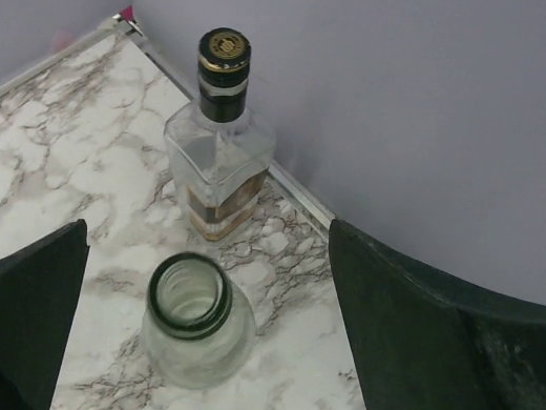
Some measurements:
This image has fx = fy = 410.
(1) The bottle at <221, 144> closer than 0.067 m to the fingertips? Yes or no?
Solution: No.
